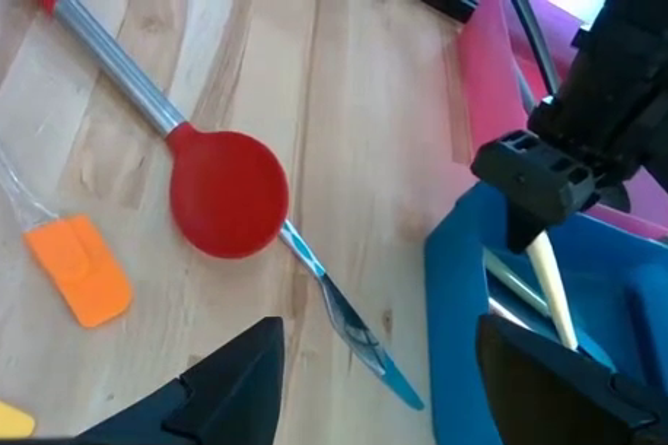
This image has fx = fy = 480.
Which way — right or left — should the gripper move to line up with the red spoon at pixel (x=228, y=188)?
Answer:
left
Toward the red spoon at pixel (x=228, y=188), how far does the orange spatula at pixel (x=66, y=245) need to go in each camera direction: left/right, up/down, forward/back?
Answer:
right: 0.078 m, up: 0.034 m and forward: 0.028 m
